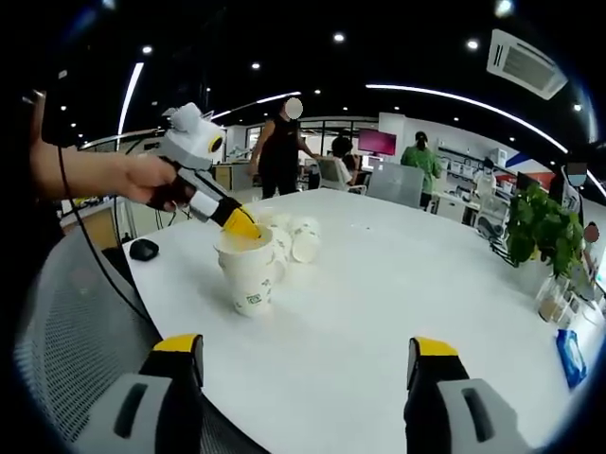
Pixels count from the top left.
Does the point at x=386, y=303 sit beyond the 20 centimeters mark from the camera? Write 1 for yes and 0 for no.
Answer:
1
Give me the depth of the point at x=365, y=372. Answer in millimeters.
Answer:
157 millimeters
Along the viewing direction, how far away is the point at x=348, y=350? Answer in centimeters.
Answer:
18.3 centimeters
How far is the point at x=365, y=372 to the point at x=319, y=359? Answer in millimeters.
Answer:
51 millimeters
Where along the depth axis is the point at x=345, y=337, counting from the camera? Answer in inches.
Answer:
7.9 inches
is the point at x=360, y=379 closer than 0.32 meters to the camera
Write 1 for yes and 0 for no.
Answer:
1
